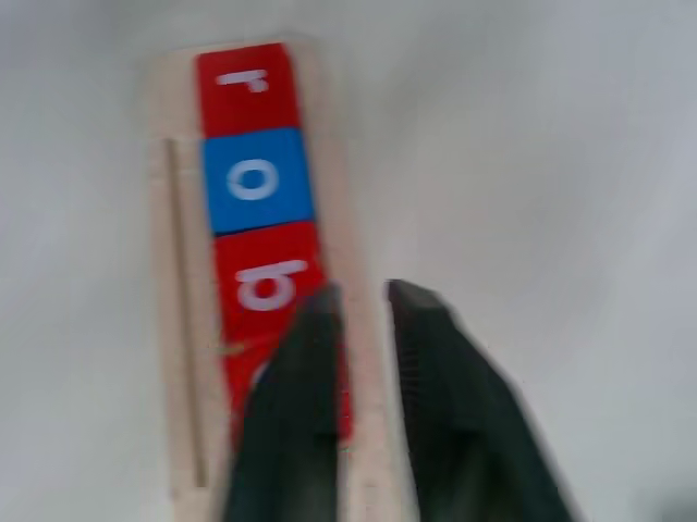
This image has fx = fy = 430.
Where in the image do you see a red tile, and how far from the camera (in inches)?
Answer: (267,278), 5in
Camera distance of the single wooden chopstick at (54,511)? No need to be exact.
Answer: no single wooden chopstick in view
